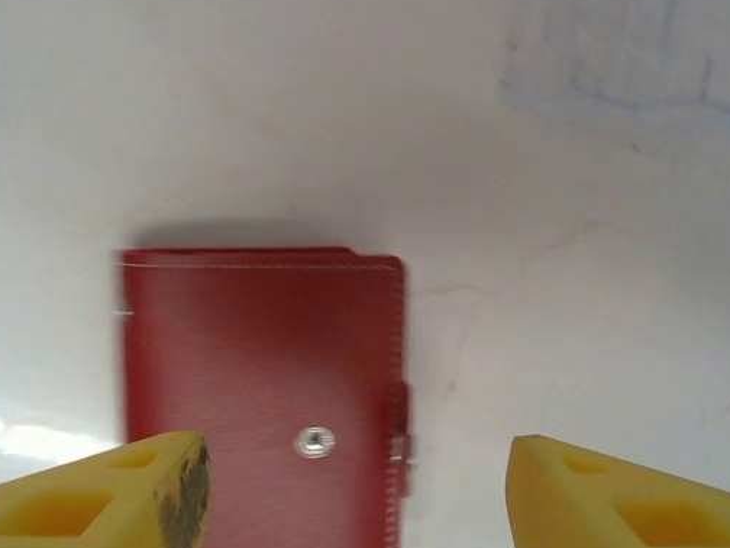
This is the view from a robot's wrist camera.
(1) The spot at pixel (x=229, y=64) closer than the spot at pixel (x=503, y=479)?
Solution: Yes
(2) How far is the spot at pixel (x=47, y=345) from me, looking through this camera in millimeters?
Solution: 162 millimetres
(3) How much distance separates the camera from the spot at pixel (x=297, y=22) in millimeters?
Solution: 170 millimetres
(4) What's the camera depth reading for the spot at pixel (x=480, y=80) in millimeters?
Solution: 188 millimetres
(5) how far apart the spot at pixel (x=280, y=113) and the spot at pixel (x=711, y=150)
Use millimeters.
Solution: 165 millimetres
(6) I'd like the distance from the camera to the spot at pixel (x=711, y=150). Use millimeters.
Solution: 218 millimetres
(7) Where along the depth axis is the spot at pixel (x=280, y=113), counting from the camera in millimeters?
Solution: 172 millimetres
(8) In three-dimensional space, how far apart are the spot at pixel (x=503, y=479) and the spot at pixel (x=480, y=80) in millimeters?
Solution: 141 millimetres
